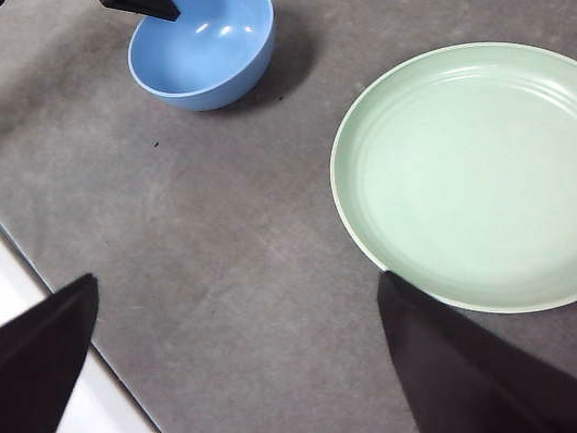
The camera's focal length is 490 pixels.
Query: Would the centre of the photo get closer to the green plate located at 454,156 if the green plate located at 454,156 were nudged slightly rightward? Answer in JSON.
Result: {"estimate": "no"}
Query: Hooking the blue bowl located at 199,62 and towing it leftward across the picture would take it which way, away from the centre or toward the centre? Answer in JSON.
Result: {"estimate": "away from the centre"}
